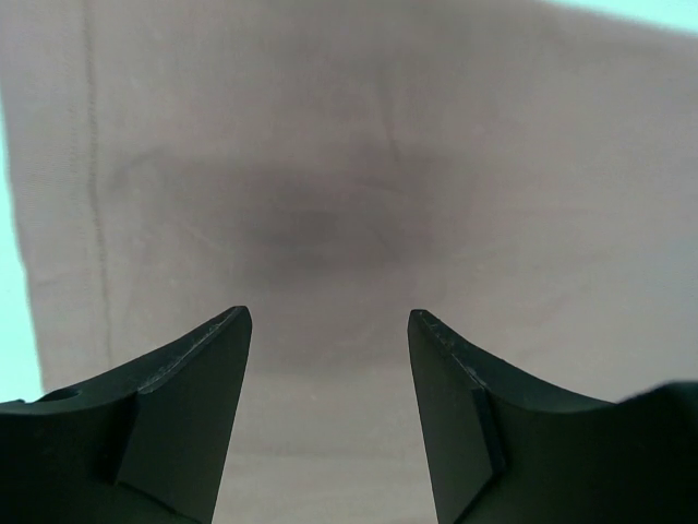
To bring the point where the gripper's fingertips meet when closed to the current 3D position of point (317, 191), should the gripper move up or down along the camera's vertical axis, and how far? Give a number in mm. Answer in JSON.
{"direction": "up", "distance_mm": 46}

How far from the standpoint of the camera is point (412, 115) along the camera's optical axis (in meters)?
0.155

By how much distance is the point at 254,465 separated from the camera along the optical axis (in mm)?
221

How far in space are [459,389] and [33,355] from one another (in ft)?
0.609

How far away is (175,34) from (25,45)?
0.155 feet

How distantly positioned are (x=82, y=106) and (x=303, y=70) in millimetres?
77

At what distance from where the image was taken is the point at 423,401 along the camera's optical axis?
12.6 centimetres

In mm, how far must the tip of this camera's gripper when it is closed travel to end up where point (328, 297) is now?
34

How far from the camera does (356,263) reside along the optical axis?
0.582 feet

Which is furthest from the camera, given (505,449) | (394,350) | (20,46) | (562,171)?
(394,350)

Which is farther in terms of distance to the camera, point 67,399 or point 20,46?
point 20,46

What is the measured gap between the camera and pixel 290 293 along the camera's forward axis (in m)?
0.181

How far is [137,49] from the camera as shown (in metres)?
0.139

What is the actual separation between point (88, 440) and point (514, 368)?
0.080 m

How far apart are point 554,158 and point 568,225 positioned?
0.100 feet

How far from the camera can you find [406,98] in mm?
152

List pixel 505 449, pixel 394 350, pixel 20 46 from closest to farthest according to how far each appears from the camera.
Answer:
1. pixel 505 449
2. pixel 20 46
3. pixel 394 350

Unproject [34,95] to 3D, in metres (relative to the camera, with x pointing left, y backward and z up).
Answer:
(0.104, -0.141, 0.058)

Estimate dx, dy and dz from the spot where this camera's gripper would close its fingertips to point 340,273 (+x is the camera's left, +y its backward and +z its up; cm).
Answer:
(-0.4, -3.0, 1.5)

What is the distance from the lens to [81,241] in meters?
0.164

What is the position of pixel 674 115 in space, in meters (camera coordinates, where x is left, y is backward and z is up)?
(-0.127, -0.163, 0.059)

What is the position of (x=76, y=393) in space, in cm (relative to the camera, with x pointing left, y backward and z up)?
(4.8, -7.5, -2.2)

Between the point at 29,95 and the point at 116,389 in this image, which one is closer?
the point at 116,389

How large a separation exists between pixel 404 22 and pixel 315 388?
0.513 feet

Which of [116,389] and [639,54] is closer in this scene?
[116,389]

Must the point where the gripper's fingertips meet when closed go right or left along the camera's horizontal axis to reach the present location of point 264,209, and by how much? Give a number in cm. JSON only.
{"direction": "left", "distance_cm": 2.6}

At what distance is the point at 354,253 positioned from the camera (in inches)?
6.92
